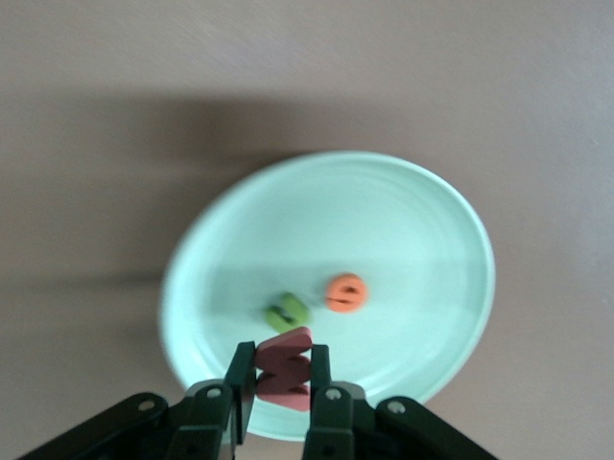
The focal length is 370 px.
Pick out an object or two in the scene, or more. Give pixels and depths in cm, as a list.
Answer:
- green plate (403, 220): 22.8 cm

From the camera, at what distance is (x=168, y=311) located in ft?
0.65

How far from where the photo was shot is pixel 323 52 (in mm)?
190

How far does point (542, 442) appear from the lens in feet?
1.13

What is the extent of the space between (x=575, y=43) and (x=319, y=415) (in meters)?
0.24

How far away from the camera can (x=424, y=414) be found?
0.348 feet

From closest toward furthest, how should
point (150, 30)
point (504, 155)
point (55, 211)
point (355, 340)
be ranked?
point (150, 30), point (55, 211), point (504, 155), point (355, 340)

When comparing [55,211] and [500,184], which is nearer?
[55,211]

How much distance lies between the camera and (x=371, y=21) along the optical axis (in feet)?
0.62

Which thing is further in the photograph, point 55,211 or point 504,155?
point 504,155

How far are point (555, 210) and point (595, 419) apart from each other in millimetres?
234

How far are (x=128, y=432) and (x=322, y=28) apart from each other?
188mm

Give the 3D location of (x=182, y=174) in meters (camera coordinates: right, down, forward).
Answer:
(-0.069, -0.031, 0.202)

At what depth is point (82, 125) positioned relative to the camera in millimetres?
185

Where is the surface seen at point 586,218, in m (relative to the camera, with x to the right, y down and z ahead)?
(0.194, -0.009, 0.257)

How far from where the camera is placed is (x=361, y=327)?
25.4cm

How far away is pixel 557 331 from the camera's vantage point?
293 millimetres

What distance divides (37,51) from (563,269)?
347mm
